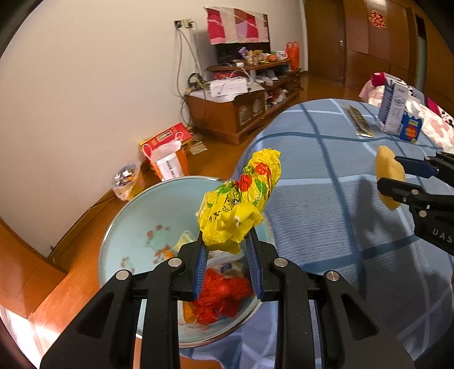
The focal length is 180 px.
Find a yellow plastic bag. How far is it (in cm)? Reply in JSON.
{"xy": [241, 208], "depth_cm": 8.9}
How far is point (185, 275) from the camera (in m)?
0.071
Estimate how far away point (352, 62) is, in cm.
190.6
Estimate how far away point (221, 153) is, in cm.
130.5
